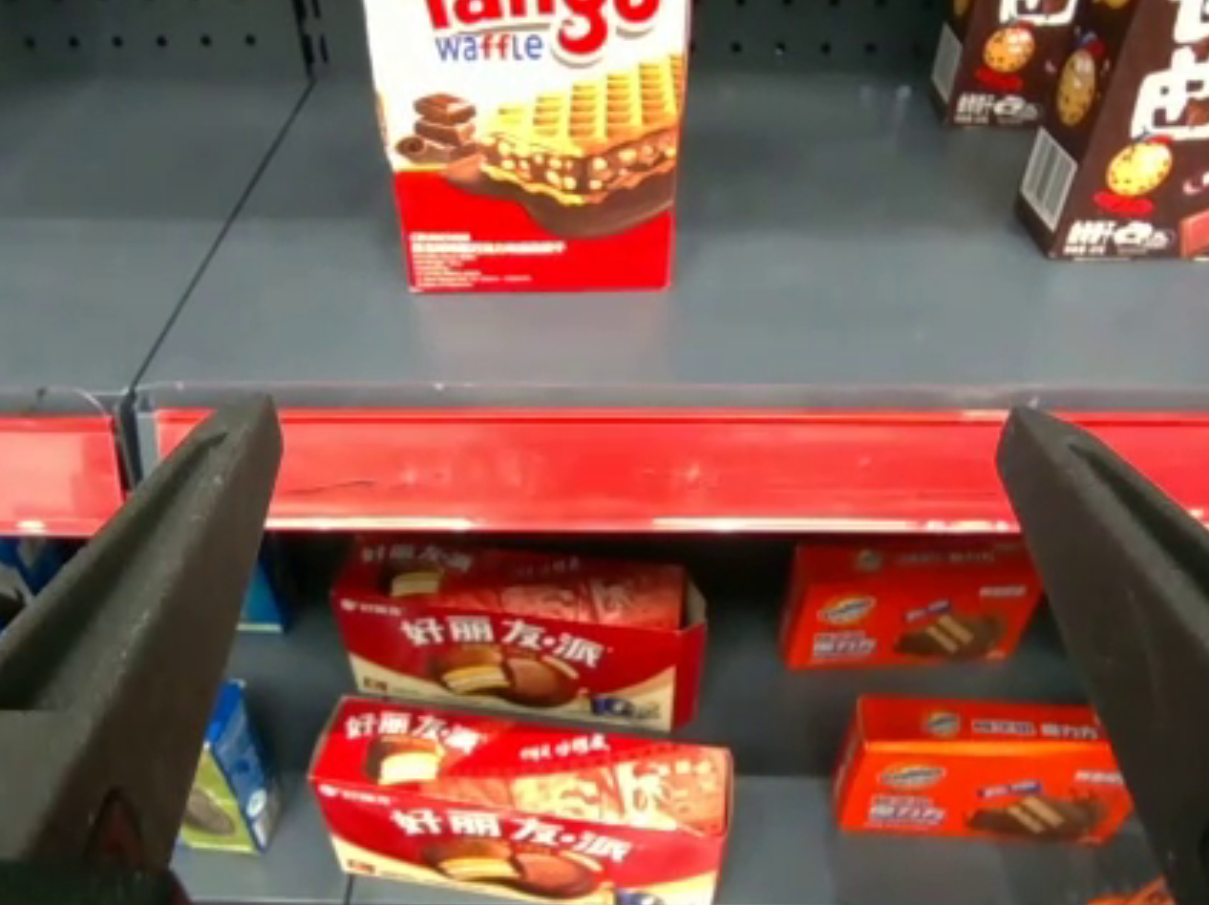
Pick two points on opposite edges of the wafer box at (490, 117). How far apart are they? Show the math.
Real size: about 9.8 cm
Edges: (379, 117), (683, 117)
Size in pixels = 683 - 379 = 304 px
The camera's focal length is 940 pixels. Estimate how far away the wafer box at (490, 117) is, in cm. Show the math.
Depth = focal length * real size / size in pixels = 940 * 9.8 / 304 = 30.3 cm
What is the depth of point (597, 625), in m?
0.597
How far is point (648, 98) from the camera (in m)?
0.296
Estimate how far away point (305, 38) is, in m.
0.493
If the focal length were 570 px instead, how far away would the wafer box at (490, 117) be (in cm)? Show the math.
Depth = focal length * real size / size in pixels = 570 * 9.8 / 304 = 18.4 cm
